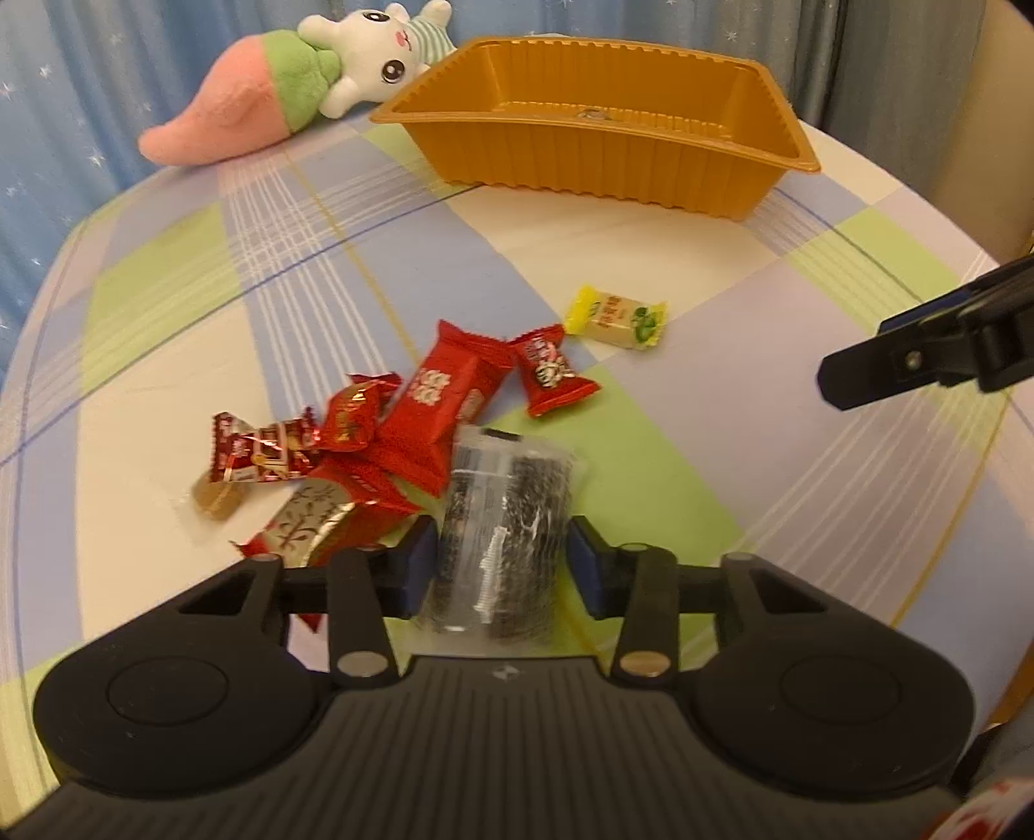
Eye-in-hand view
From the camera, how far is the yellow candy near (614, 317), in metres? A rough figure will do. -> 0.21 m
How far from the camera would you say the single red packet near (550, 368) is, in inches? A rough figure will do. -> 8 in
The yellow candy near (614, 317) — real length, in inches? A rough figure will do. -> 2 in
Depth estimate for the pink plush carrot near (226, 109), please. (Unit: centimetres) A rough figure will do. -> 33 cm
